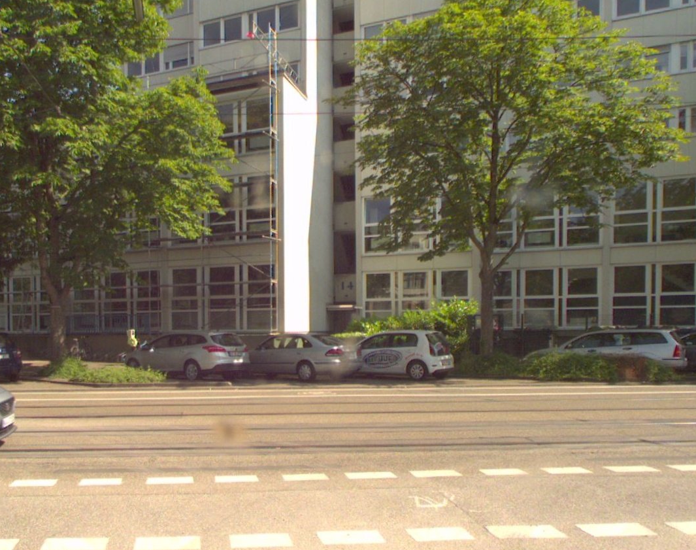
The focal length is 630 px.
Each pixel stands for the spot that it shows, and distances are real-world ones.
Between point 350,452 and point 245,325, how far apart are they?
64.1 ft

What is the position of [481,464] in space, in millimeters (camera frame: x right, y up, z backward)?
(1430, -2120, -7404)

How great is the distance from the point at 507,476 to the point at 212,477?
3.07 metres

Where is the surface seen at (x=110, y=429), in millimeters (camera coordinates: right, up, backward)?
(-3632, -2299, -8960)

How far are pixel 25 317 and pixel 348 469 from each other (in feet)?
89.5

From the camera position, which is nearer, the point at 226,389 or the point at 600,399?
the point at 600,399

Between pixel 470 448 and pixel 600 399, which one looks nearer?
pixel 470 448

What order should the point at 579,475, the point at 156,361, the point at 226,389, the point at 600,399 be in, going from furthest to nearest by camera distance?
the point at 156,361, the point at 226,389, the point at 600,399, the point at 579,475

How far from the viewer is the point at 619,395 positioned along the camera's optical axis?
14.9 meters

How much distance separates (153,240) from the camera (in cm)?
2705

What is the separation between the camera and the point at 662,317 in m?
31.6

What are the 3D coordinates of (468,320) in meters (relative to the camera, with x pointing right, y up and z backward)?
(4.39, -1.83, -26.21)

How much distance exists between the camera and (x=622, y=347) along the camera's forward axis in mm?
20847

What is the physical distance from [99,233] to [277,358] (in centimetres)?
659

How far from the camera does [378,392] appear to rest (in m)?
15.2

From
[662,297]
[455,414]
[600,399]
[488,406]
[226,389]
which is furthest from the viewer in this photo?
[662,297]

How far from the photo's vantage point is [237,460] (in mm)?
7178

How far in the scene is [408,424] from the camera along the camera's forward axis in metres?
10.2

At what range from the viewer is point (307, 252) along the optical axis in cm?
2974

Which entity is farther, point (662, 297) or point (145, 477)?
point (662, 297)

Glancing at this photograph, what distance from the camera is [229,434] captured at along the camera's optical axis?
8.67 m

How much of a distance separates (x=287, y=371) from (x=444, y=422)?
29.4ft

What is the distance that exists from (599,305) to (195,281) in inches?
739
